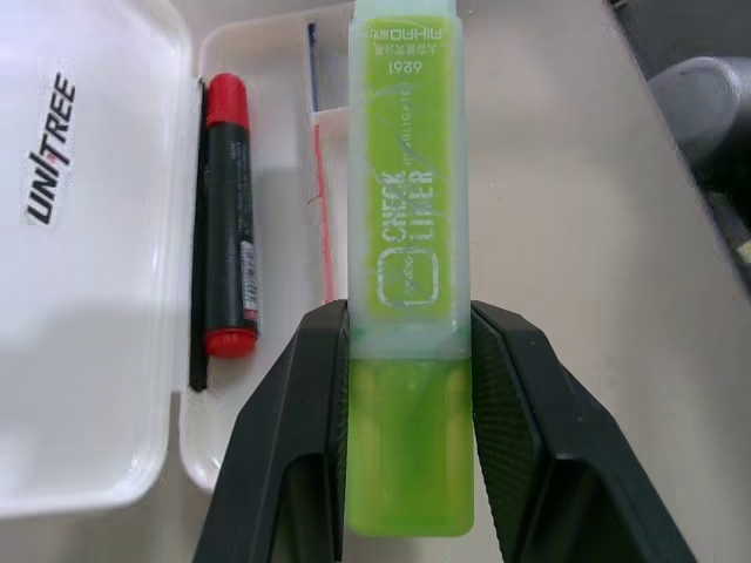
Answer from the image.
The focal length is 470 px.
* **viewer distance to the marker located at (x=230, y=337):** 15 centimetres
